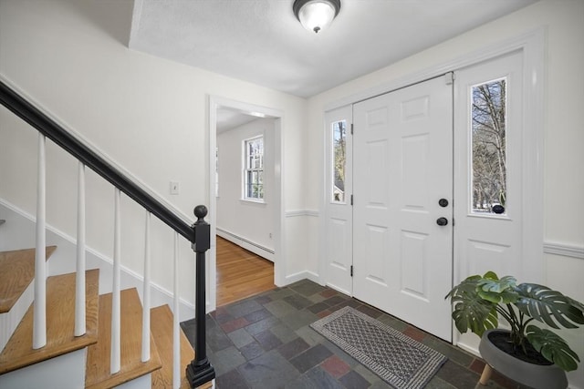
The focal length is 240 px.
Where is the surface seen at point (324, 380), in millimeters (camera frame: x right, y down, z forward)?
(207, 1191, 1562)

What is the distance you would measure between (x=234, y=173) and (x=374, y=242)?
339 cm

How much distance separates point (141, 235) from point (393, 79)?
8.50 ft

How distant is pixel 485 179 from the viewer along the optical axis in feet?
5.76

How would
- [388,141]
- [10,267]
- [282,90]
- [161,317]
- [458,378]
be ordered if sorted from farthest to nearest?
[282,90] > [388,141] > [161,317] > [458,378] > [10,267]

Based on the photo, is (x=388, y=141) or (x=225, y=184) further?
(x=225, y=184)

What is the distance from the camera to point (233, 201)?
510cm

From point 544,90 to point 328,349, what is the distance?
2.22 m

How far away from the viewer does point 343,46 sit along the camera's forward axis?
197 cm

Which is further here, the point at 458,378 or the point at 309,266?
the point at 309,266

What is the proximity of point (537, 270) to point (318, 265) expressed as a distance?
199cm

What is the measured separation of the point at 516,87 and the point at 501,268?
120 centimetres

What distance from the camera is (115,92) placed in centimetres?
191

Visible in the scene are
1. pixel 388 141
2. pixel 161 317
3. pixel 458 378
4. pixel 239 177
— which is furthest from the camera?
pixel 239 177

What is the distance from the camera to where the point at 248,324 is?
217cm

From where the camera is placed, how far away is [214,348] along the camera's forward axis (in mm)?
1864

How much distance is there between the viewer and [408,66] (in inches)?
84.3

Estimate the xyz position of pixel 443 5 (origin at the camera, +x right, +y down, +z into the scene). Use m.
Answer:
(0.94, -1.19, 1.53)

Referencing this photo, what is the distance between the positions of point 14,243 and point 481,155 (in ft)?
10.3

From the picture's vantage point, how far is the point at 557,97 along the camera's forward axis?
143cm

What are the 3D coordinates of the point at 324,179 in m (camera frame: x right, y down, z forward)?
(0.39, -0.19, 2.92)

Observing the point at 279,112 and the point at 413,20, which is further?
the point at 279,112

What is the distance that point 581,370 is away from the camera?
1.38 metres
